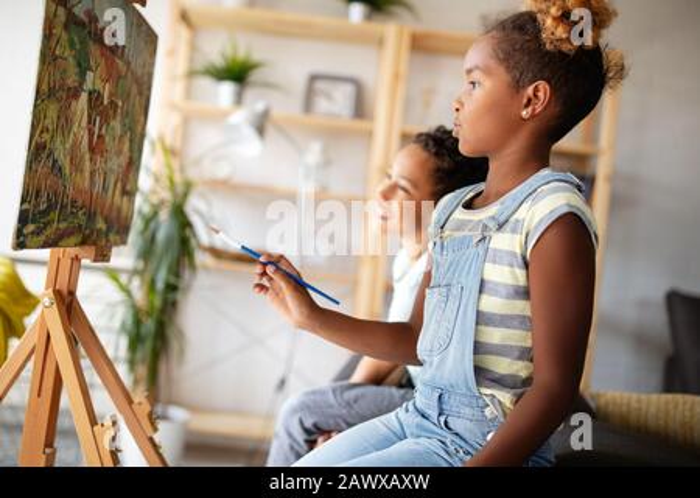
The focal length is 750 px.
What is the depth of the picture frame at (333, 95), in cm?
336.1
